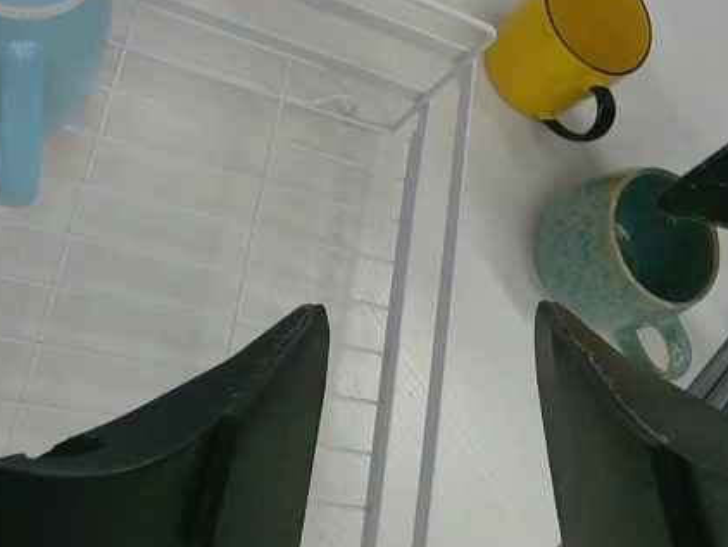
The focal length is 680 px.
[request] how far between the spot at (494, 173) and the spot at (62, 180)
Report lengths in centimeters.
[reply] Approx. 27.4 centimeters
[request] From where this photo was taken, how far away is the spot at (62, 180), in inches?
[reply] Approx. 14.7 inches
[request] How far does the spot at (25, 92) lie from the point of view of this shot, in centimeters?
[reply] Approx. 25.7 centimeters
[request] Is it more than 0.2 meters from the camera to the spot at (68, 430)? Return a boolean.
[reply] True
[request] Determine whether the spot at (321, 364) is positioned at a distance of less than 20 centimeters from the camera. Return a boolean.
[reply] True
